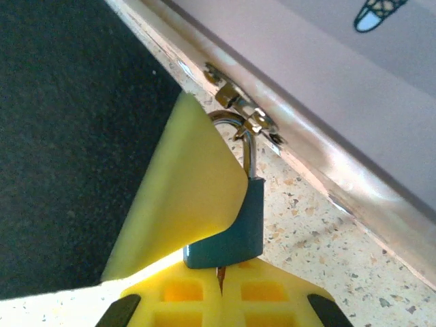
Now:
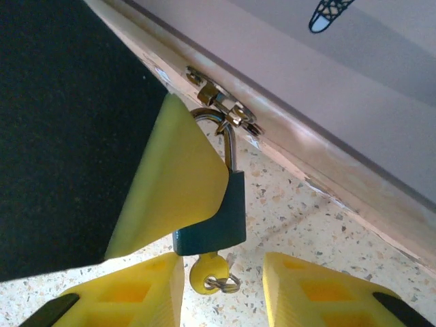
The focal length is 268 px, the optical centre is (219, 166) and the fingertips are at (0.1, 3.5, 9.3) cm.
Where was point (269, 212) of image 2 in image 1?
[300, 224]
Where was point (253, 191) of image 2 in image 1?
[284, 200]
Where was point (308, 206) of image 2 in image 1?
[345, 223]
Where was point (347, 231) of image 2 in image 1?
[389, 255]
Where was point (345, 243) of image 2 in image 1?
[386, 268]
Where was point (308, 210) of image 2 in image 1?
[344, 227]
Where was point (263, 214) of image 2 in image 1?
[293, 227]
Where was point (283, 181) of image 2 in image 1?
[318, 193]
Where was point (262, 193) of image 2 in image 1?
[294, 204]
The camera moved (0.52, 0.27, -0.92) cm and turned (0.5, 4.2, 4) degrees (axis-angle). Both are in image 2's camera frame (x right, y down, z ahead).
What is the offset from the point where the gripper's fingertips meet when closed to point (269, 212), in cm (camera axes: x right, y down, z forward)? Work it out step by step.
Same point in image 1: (300, 224)
Lens distortion: small
Corrected for the turn = (300, 224) rotated by (-0.5, -4.2, -4) degrees = (283, 220)
Parallax in x = 283 - 269 = 14 px
Pixels from centre = 283 - 219 = 64 px
Depth = (focal length * move right - pixels from centre * move ahead) / parallax = (268 * 0.52 - 64 * (-0.92)) / 14 = (139.36 - (-58.88)) / 14 = 198.24 / 14 = 14.2 cm
Right of the camera = (x - centre x) * depth / focal length = (269 - 219) * 14.2 / 268 = 2.6 cm
Down from the camera = (y - centre y) * depth / focal length = (212 - 166) * 14.2 / 268 = 2.4 cm
From the fingertips = (right, down, depth) - fingertips = (2.6, 2.4, 14.2) - (0.1, 3.5, 9.3) = (2.5, -1.1, 4.9) cm
Between the fingers? no
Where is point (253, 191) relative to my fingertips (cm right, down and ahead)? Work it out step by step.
Same point in image 1: (284, 200)
Lens distortion: small
Corrected for the turn = (284, 200) rotated by (-0.5, -4.2, -4) degrees = (266, 198)
Parallax in x = 266 - 253 = 13 px
Pixels from centre = 266 - 219 = 47 px
Depth = (focal length * move right - pixels from centre * move ahead) / parallax = (268 * 0.52 - 47 * (-0.92)) / 13 = (139.36 - (-43.24)) / 13 = 182.6 / 13 = 14.0 cm
Right of the camera = (x - centre x) * depth / focal length = (253 - 219) * 14.0 / 268 = 1.8 cm
Down from the camera = (y - centre y) * depth / focal length = (191 - 166) * 14.0 / 268 = 1.3 cm
From the fingertips = (right, down, depth) - fingertips = (1.8, 1.3, 14.0) - (0.1, 3.5, 9.3) = (1.7, -2.2, 4.7) cm
Between the fingers? no
